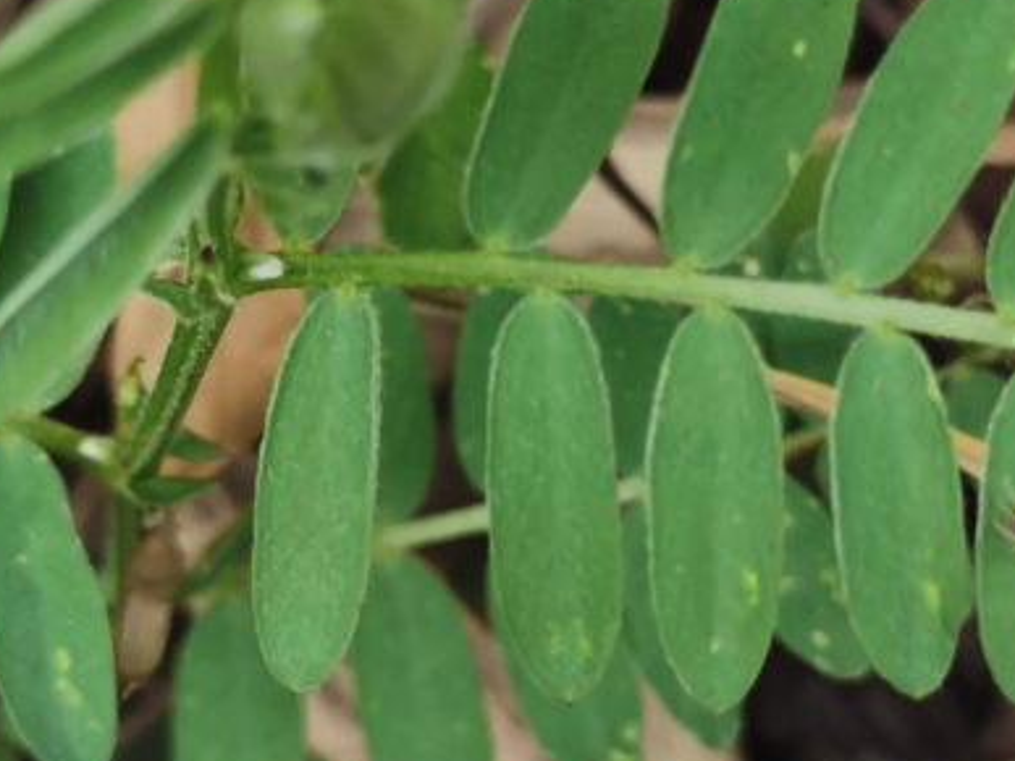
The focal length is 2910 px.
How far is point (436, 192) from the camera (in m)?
0.169
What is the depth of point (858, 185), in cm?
15.2
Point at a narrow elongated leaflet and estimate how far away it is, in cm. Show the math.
Pixel: (316, 489)
Opposite edges: (295, 688), (342, 289)
Apparent span = √((342 - 295)² + (688 - 289)²) = 402 px
True span ≈ 2.0 cm
Distance = focal length · true span / apparent span = 2910 · 2.0 / 402 = 14.5 cm
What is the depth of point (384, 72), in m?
0.108
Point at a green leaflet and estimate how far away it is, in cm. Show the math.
Pixel: (557, 499)
Opposite edges: (541, 295), (567, 699)
Apparent span = √((567 - 541)² + (699 - 295)²) = 405 px
True span ≈ 2.0 cm
Distance = focal length · true span / apparent span = 2910 · 2.0 / 405 = 14.4 cm
